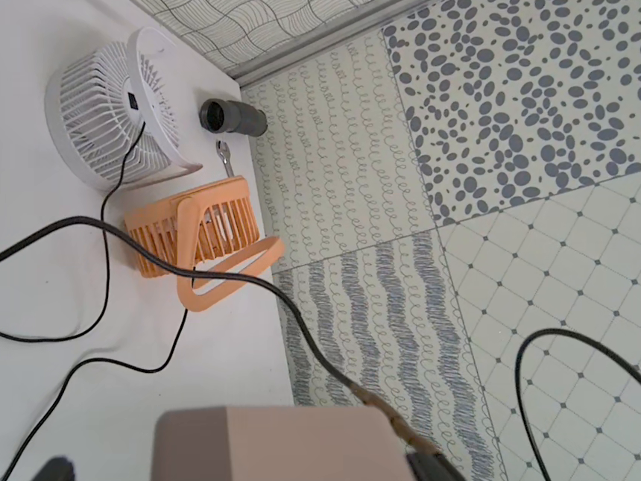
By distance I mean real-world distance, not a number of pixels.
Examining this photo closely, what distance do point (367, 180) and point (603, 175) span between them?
30.3 centimetres

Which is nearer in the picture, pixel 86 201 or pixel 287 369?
pixel 86 201

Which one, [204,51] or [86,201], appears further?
[204,51]

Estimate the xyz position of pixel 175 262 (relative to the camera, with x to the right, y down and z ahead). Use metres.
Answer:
(-0.133, 0.018, 0.442)

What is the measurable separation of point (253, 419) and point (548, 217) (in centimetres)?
69.8

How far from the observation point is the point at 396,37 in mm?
824

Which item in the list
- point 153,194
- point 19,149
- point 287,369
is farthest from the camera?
point 287,369

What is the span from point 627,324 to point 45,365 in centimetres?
64.4

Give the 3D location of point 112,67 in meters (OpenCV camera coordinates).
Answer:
(-0.194, -0.151, 0.434)

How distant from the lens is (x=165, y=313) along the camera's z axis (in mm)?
531

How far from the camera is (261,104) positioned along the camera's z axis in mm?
894

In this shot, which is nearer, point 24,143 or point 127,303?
point 24,143

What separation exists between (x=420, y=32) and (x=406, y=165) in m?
0.204

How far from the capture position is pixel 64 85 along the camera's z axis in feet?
1.400

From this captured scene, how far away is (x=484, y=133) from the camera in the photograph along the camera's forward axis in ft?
2.475

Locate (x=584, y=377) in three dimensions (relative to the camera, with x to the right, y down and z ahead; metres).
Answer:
(0.309, 0.151, 0.681)

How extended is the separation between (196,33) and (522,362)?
637 millimetres

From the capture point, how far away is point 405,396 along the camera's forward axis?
75.5 centimetres

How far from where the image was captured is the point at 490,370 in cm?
72.1

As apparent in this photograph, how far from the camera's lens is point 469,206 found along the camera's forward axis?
2.465 feet

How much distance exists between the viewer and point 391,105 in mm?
811

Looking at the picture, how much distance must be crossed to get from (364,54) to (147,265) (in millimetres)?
540

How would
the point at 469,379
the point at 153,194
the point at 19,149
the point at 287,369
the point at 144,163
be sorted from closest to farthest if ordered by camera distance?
the point at 19,149 → the point at 144,163 → the point at 153,194 → the point at 469,379 → the point at 287,369
